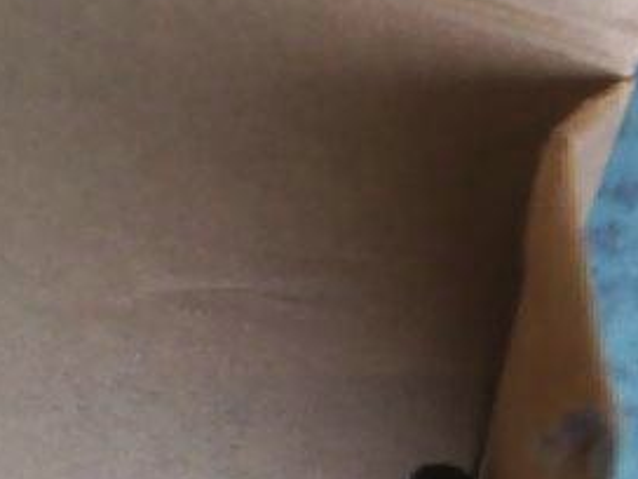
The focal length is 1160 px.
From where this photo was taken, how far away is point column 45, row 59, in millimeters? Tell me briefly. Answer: Seen from the camera, point column 45, row 59 lies at a depth of 137 mm.
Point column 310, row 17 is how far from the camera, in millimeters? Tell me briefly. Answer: Looking through the camera, point column 310, row 17 is about 138 mm away.
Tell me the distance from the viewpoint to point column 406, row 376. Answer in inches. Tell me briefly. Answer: In camera coordinates, point column 406, row 376 has a depth of 6.2 in.
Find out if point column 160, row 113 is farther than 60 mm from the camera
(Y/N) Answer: Y
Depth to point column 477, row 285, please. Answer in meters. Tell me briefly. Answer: The estimated depth of point column 477, row 285 from the camera is 0.153 m.
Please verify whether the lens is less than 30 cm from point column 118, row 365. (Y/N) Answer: Y
